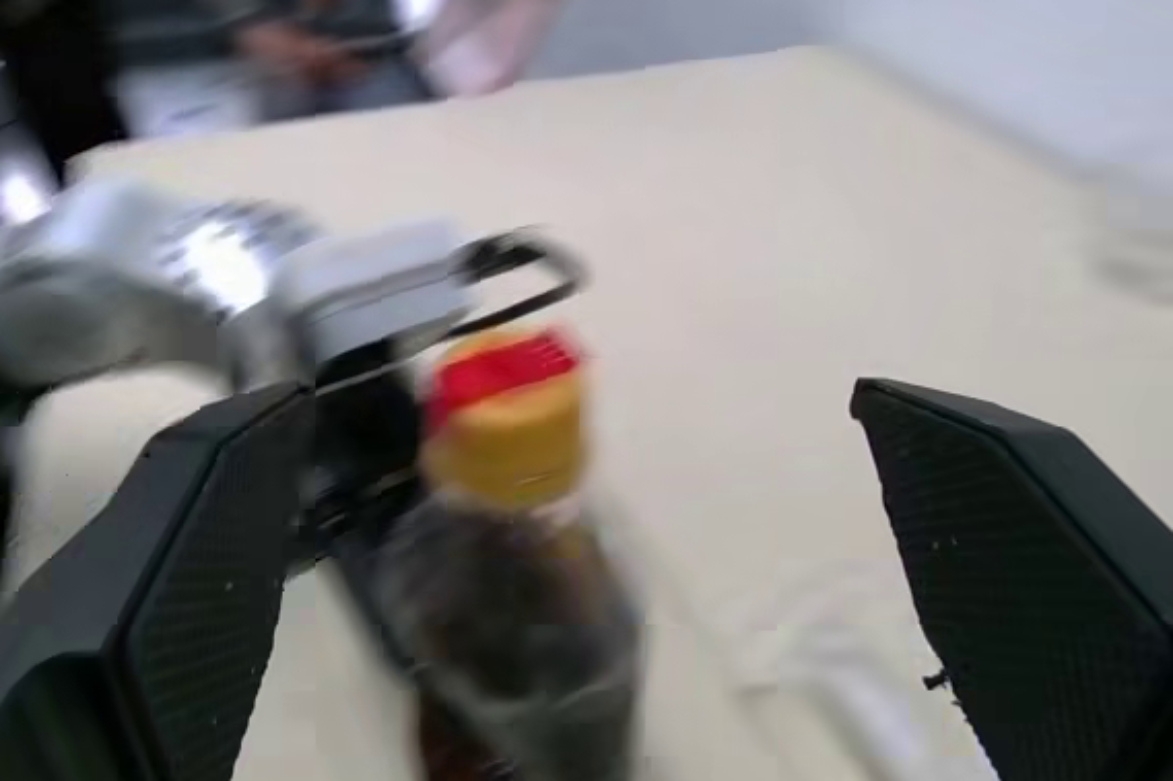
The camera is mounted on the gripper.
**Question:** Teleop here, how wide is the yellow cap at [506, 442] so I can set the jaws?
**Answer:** Around 2.8 centimeters across.

